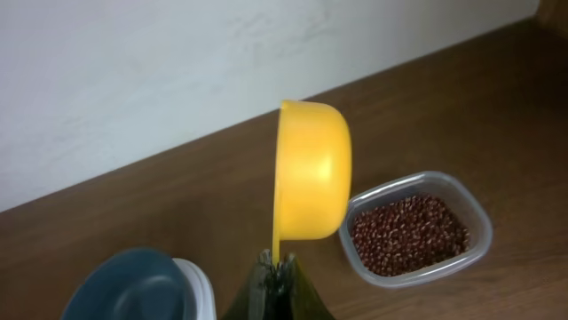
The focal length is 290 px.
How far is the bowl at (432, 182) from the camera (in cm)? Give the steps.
Physical size ≈ 16.2 cm
Edge pixels: (346, 253), (480, 207)
Size in pixels = sqrt((480 - 346)^2 + (253 - 207)^2) = 142 px
Distance from the camera = focal length * physical size / size in pixels = 290 * 16.2 / 142 = 33.1 cm
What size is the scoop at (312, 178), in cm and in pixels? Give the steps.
Physical size ≈ 5.3 cm
Edge pixels: (310, 238), (316, 103)
Size in pixels = sqrt((316 - 310)^2 + (238 - 103)^2) = 135 px
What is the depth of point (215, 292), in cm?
42.2
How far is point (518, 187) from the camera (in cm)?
40.3
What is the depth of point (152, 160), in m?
0.621
